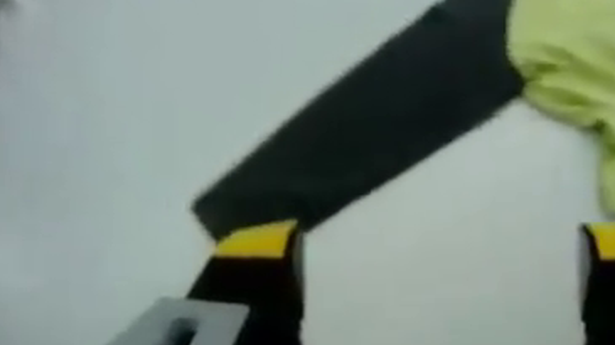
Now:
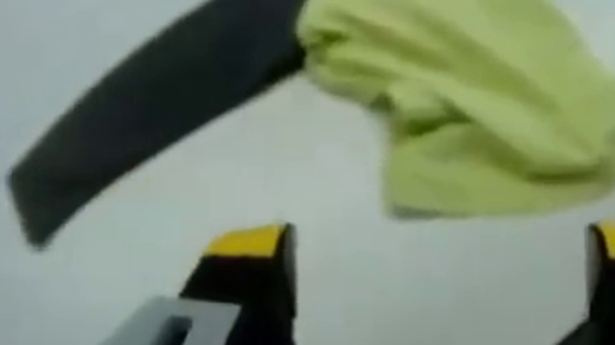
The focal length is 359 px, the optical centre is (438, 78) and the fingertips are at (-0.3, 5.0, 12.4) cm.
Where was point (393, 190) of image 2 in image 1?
[608, 199]
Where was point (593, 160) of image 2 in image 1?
out of view
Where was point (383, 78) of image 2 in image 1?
[595, 106]
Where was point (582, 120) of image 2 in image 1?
out of view
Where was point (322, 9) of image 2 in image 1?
[531, 41]
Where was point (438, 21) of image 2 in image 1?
out of view
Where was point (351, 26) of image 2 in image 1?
[557, 57]
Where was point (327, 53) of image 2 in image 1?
[541, 82]
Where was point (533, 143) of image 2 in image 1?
out of view
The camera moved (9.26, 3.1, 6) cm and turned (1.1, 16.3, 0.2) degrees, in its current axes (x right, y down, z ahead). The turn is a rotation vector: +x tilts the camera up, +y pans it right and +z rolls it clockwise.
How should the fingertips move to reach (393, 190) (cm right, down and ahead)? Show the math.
In image 1: (608, 199)
Lens distortion: too large to triangulate
Depth by eye ≈ 23.0 cm
Right of the camera ≈ -3.0 cm
Down from the camera ≈ 7.5 cm
From the fingertips = (right, down, depth) - fingertips = (-3.0, 7.5, 23.0) - (-0.3, 5.0, 12.4) = (-2.7, 2.5, 10.6) cm
Would the fingertips close on that exact spot? no
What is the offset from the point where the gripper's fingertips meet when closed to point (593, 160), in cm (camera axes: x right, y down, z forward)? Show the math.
In image 1: out of view, so can't triangulate
Depth by eye ≈ 26.6 cm
Right of the camera ≈ 12.6 cm
Down from the camera ≈ 6.7 cm
From the fingertips = (right, down, depth) - fingertips = (12.6, 6.7, 26.6) - (-0.3, 5.0, 12.4) = (12.9, 1.7, 14.2) cm
Would the fingertips close on that exact spot? no
